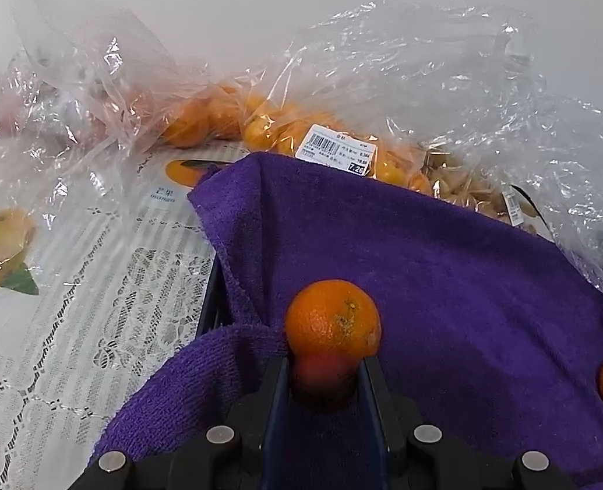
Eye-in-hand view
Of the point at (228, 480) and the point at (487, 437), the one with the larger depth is the point at (487, 437).
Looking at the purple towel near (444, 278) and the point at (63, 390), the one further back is the purple towel near (444, 278).
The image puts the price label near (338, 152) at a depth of 28.4 cm.
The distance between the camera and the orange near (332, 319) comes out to 13.6 cm.
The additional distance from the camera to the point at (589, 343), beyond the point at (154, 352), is 7.7 cm.
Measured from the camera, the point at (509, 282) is 24.7 cm away.
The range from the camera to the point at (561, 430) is 14.9 cm.
